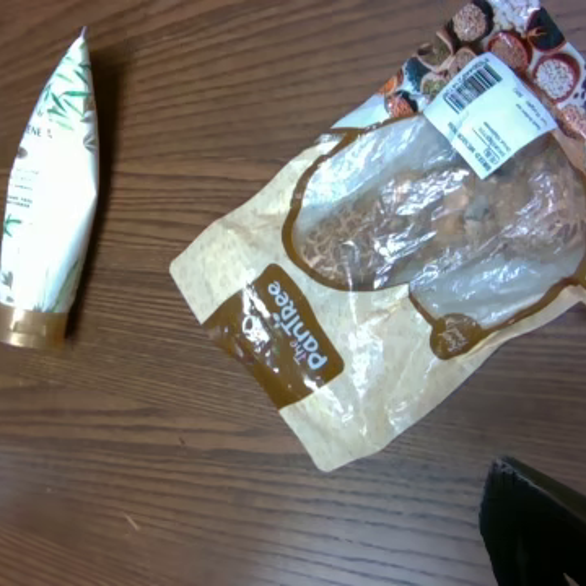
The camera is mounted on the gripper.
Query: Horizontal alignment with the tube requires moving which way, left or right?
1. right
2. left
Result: 2.
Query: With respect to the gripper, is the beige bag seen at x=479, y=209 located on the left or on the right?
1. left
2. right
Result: 2.
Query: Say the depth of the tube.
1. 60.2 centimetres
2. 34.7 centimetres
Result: 2.
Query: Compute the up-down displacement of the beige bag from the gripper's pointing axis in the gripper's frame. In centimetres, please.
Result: 0.5 centimetres up
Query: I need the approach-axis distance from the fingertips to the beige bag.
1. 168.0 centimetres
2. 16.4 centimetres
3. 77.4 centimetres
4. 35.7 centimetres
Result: 2.
